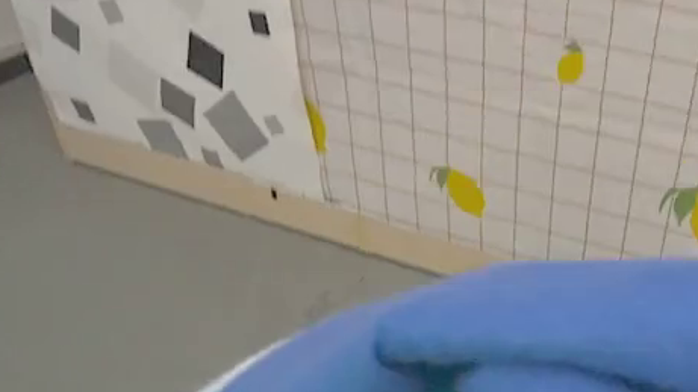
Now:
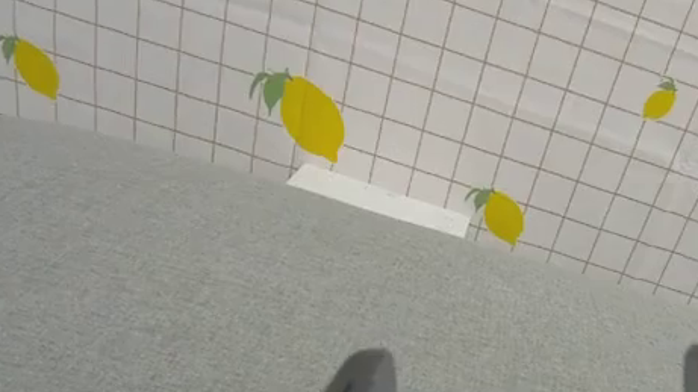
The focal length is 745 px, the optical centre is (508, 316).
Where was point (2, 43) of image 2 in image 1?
[436, 173]
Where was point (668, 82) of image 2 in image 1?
out of view
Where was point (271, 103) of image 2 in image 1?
[682, 215]
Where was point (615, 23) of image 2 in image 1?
out of view
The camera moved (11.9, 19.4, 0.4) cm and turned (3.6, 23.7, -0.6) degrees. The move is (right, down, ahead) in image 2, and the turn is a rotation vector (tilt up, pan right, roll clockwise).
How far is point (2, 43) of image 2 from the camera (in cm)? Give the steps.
Match in image 1: (436, 173)
Lens distortion: too large to triangulate
Depth by eye: about 89.1 cm
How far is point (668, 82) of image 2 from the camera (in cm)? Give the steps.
Match in image 1: out of view, so can't triangulate
Depth by eye: about 84.8 cm
